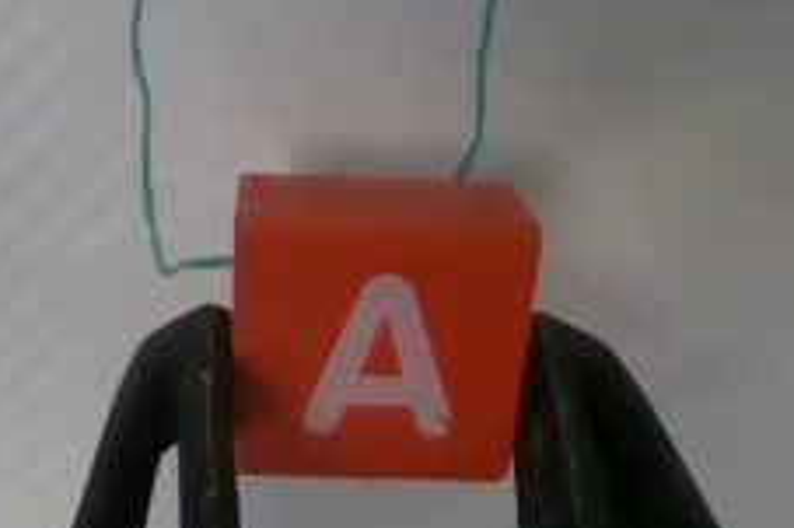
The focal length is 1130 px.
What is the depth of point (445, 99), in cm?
13.5
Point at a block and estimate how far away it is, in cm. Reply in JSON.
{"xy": [386, 264], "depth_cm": 10.8}
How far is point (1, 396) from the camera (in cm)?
15.3
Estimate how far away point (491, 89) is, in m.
0.134
